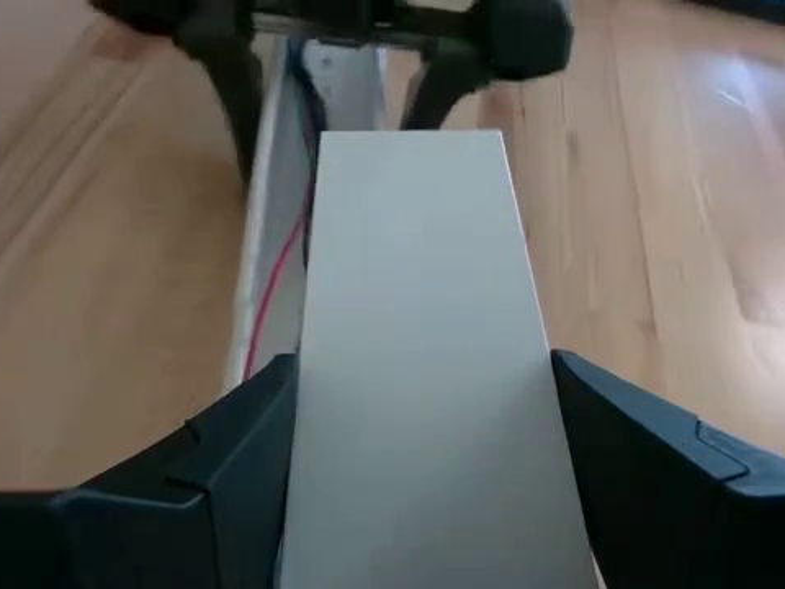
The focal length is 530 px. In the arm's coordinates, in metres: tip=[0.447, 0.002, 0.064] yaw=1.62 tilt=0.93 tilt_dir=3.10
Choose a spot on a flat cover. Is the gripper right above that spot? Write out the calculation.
Flat cover: pixel (419, 342)
Spot straight below the gripper: (444, 386)
Gap right in the image ≈ -0.007 m
Gap up in the image ≈ 0.004 m
Image right, in the arm's axes = (cos(yaw), sin(yaw)) = (cos(1.62), sin(1.62)) = (-0.049, 0.999)
Image up, in the arm's axes = (-sin(yaw), cos(yaw)) = (-0.999, -0.049)
Move = gap right · image right + gap up · image up = -0.007 · (-0.049, 0.999) + 0.004 · (-0.999, -0.049) = (-0.004, -0.007) m
Goal = tip + move = (0.447, 0.002) + (-0.004, -0.007) = (0.443, -0.005) m
Distance to move = √((-0.004)² + (-0.007)²) = 0.008 m
Lined up (within 0.02 m)? 0.008 < 0.02, so yes
